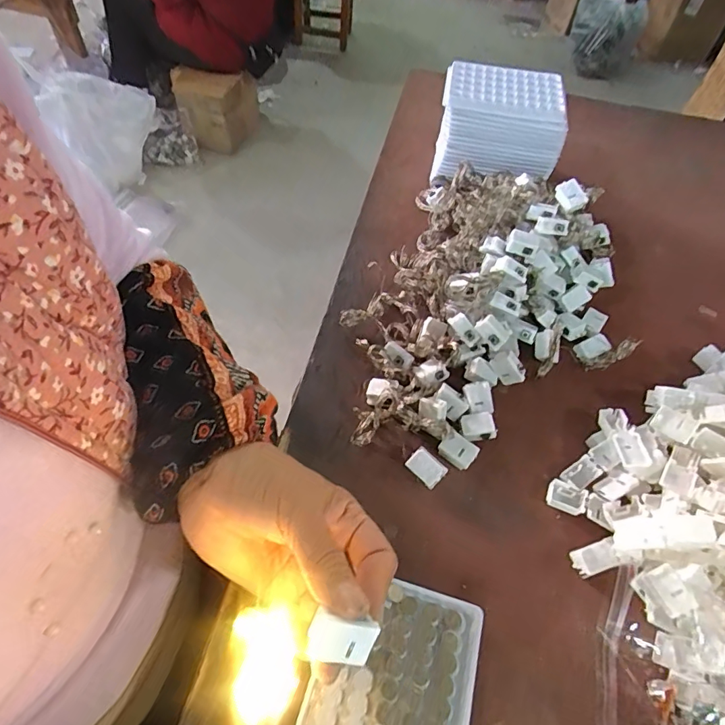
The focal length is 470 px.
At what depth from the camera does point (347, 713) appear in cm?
27.3

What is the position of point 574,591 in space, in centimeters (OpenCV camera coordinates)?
(14.5, 15.6, 32.4)

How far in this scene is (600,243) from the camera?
474 millimetres

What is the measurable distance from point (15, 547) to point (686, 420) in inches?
16.81

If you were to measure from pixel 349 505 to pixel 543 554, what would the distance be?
0.528ft

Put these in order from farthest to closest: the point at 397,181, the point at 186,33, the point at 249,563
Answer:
the point at 186,33 > the point at 397,181 > the point at 249,563

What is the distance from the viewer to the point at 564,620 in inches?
12.32

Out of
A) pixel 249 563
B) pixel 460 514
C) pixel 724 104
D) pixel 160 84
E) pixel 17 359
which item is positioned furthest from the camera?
pixel 160 84

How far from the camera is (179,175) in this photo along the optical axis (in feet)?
5.25

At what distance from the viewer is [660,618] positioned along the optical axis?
299 mm

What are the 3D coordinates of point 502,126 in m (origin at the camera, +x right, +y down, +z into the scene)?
(0.146, -0.246, 0.495)

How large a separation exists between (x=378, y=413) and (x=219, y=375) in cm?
13.0

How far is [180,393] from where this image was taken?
0.28 meters

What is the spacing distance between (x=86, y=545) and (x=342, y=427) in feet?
0.63

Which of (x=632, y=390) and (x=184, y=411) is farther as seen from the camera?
(x=632, y=390)

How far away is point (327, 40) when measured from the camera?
2.41 metres

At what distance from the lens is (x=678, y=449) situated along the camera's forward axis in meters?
0.36

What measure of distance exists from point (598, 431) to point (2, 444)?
387 mm

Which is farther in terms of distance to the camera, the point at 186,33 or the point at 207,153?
the point at 207,153

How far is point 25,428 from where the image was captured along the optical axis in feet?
0.66

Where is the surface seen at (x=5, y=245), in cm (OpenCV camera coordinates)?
(-14.2, -4.7, 18.9)

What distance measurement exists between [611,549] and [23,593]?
350mm

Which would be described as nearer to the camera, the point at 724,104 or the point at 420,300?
the point at 420,300
